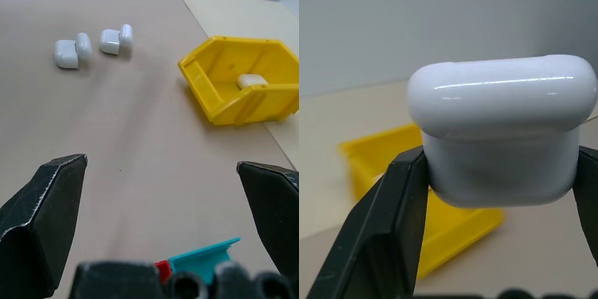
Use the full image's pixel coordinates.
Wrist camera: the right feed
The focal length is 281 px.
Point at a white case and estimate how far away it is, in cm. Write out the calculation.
Position in the image: (501, 130)
Opposite edges: (423, 138), (577, 127)
Apparent span = √((577 − 423)² + (138 − 127)²) = 154 px
Physical span ≈ 4.4 cm
Depth = focal length × physical span ÷ apparent span = 281 × 4.4 ÷ 154 = 8.0 cm
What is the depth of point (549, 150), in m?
0.083
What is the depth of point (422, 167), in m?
0.086
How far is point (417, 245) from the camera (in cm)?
7.6
